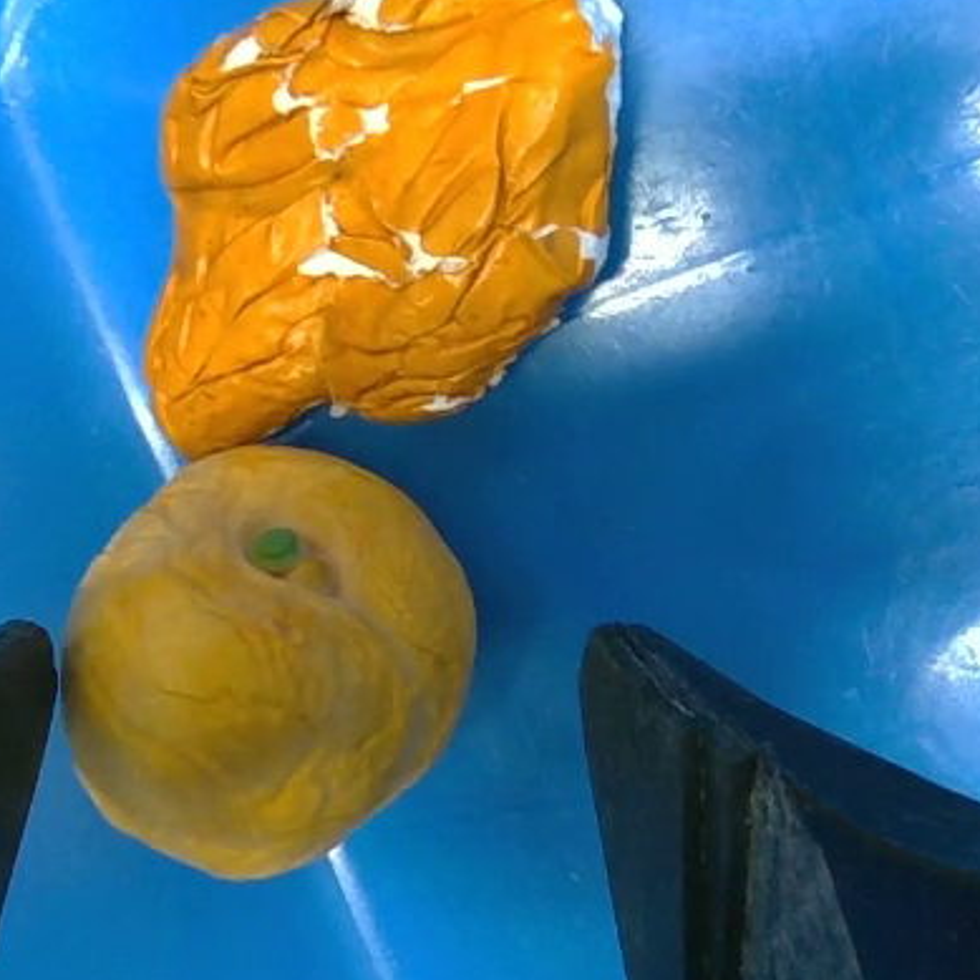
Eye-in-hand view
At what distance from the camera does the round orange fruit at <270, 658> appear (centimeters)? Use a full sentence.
The round orange fruit at <270, 658> sits 13.6 centimeters from the camera.
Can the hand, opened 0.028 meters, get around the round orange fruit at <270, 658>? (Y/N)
N
